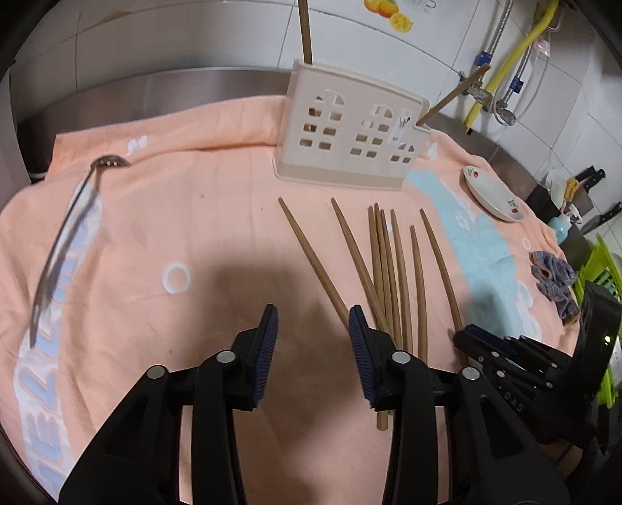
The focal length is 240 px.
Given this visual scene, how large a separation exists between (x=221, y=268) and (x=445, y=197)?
15.23 inches

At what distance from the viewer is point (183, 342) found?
14.1cm

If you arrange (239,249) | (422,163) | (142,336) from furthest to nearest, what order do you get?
(422,163), (239,249), (142,336)

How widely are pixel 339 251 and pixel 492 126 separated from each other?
2.068 feet

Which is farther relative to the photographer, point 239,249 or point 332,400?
point 239,249

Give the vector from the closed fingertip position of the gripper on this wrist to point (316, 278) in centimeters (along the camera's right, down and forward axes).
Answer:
(0.3, -1.2, 7.3)

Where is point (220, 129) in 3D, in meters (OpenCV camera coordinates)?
(-0.122, -0.160, 0.269)

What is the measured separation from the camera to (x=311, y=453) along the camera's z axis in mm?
114

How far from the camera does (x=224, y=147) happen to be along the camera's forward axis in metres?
0.294

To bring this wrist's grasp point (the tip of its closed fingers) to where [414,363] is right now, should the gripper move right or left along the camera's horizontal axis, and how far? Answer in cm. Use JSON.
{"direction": "right", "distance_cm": 3.6}

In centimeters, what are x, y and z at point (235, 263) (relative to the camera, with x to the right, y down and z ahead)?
(-6.4, 1.0, 19.2)

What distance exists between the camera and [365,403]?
14.5 cm

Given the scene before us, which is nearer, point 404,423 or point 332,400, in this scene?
point 404,423

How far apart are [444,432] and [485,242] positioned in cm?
30.8

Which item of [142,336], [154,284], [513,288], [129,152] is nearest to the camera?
[142,336]

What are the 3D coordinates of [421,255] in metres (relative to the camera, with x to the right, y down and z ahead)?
(0.126, 0.004, 0.260)

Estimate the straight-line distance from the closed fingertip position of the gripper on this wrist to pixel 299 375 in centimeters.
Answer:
5.4

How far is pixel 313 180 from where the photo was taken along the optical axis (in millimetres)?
290

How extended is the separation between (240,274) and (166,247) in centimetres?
7.4

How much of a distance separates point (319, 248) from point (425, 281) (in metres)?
0.119

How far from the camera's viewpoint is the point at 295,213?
24.8 centimetres

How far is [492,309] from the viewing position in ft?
0.765

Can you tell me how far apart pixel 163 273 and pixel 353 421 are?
0.184 metres

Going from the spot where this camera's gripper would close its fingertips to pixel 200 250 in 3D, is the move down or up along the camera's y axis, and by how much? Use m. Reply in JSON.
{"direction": "up", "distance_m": 0.036}

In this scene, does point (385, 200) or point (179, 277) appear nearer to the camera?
point (179, 277)

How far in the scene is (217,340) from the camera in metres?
0.149

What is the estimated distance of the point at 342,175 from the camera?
29.1cm
